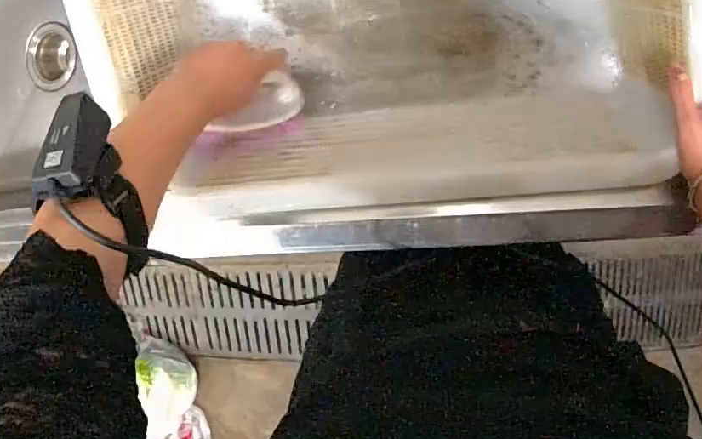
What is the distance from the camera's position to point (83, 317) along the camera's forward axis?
9.58 inches

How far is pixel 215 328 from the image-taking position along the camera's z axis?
1.588 meters

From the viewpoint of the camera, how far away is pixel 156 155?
35.2 centimetres

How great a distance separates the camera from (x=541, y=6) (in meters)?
0.496

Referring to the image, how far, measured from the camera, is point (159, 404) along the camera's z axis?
1.552 m

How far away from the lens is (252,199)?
0.468m

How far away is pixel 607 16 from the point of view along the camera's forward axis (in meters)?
0.478

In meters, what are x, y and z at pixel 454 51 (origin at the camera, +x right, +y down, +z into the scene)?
(0.113, -0.175, 0.527)

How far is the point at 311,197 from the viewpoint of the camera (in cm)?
45.8

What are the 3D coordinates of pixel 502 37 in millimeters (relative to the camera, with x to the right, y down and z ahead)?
(164, -187, 511)

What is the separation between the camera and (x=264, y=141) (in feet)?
1.778
